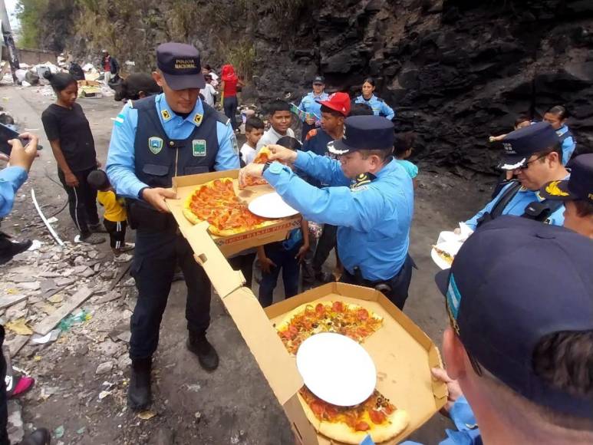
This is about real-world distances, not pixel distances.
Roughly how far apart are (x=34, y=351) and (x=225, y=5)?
59.1 ft

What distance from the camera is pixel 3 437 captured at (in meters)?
2.23

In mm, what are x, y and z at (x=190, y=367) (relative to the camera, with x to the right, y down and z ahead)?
(-1045, 1427, 3324)

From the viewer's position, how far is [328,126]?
4.46 meters

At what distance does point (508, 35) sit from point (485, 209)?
683 centimetres

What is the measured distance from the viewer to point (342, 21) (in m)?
11.0

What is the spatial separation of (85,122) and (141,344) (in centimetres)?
384

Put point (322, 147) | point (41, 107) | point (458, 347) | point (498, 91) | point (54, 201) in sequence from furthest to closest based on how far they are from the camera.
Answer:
point (41, 107)
point (498, 91)
point (54, 201)
point (322, 147)
point (458, 347)

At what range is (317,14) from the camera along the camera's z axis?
39.0 ft

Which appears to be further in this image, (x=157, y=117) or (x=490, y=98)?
(x=490, y=98)

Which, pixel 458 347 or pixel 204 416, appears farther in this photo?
pixel 204 416

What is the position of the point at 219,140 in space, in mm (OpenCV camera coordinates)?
(-647, -695, 2840)

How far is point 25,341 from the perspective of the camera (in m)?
3.44

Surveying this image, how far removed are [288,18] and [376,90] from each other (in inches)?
230

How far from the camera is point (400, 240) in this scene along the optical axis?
2.56 m

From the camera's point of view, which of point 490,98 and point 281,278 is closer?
point 281,278

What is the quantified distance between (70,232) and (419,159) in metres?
8.35

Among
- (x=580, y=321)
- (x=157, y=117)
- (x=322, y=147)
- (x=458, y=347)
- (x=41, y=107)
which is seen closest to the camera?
(x=580, y=321)

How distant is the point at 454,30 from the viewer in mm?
8383

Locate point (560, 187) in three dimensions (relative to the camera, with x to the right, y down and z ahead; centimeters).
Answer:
(183, -24, 233)

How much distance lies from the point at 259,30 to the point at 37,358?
14.7 meters

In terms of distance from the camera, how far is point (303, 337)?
6.02ft

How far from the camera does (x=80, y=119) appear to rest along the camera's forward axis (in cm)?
496
